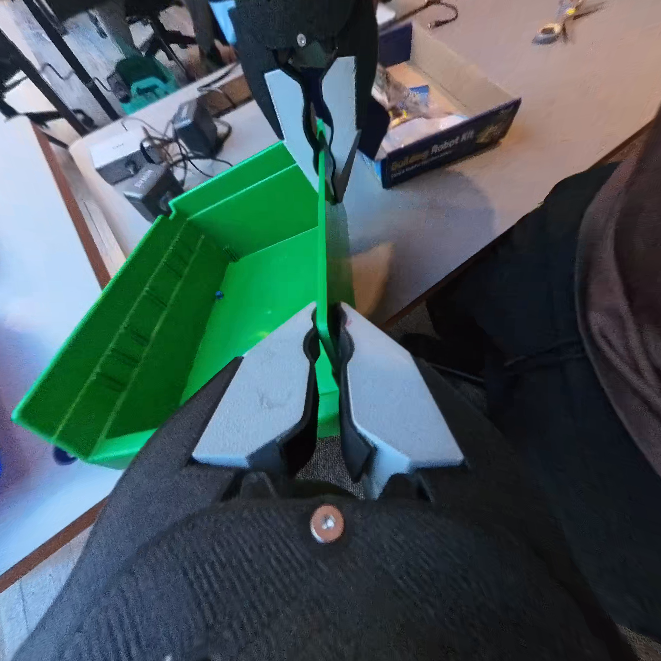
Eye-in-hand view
Q1. At what distance from the camera does the spot at pixel (x=411, y=184) appear?
A1. Approximately 45.1 cm.

Q2. Is the spot at pixel (x=412, y=172) more distant from the camera than 20 cm? Reply YES or NO.
A2. YES.

Q3. In the actual world, the spot at pixel (x=619, y=11) is how far from the spot at pixel (x=412, y=172)?
A3. My estimate is 65.2 cm.

Q4. camera to the spot at pixel (x=604, y=325) distance pls
A4. Maybe 23.6 cm.

Q5. Next: the spot at pixel (x=525, y=263) or the spot at pixel (x=486, y=4), which is closer to the camera?
A5. I'd say the spot at pixel (x=525, y=263).

Q6. Of the two, the spot at pixel (x=189, y=408) and the spot at pixel (x=619, y=11), which is closest to the camera?
A6. I'd say the spot at pixel (x=189, y=408).

